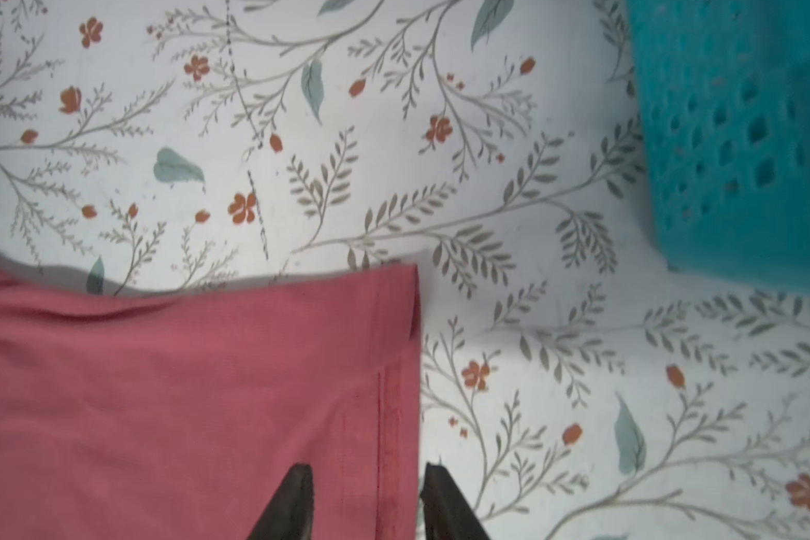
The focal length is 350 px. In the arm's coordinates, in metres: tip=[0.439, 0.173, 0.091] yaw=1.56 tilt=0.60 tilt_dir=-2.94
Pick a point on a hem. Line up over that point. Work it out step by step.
Hem: at (394, 415)
Where the gripper would land: (388, 418)
Offset right in the image ≈ 0.003 m
Offset up in the image ≈ 0.002 m
Image right, in the arm's axes = (cos(yaw), sin(yaw)) = (cos(1.56), sin(1.56)) = (0.011, 1.000)
Image up, in the arm's axes = (-sin(yaw), cos(yaw)) = (-1.000, 0.011)
Move = offset right × image right + offset up × image up = 0.003 × (0.011, 1.000) + 0.002 × (-1.000, 0.011) = (-0.002, 0.003) m
Goal = tip + move = (0.439, 0.173) + (-0.002, 0.003) = (0.437, 0.176) m
Length of the move = √((-0.002)² + 0.003²) = 0.004 m
Lined up to begin with (within 0.02 m)? 0.004 < 0.02, so yes
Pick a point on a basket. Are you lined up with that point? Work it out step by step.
Basket: at (746, 119)
Where the gripper would land: (388, 418)
Offset right in the image ≈ 0.103 m
Offset up in the image ≈ 0.091 m
Image right, in the arm's axes = (cos(yaw), sin(yaw)) = (cos(1.56), sin(1.56)) = (0.011, 1.000)
Image up, in the arm's axes = (-sin(yaw), cos(yaw)) = (-1.000, 0.011)
Move = offset right × image right + offset up × image up = 0.103 × (0.011, 1.000) + 0.091 × (-1.000, 0.011) = (-0.090, 0.104) m
Goal = tip + move = (0.439, 0.173) + (-0.090, 0.104) = (0.349, 0.277) m
Length of the move = √((-0.090)² + 0.104²) = 0.138 m
Lined up (within 0.02 m)? 0.138 ≥ 0.02, so no
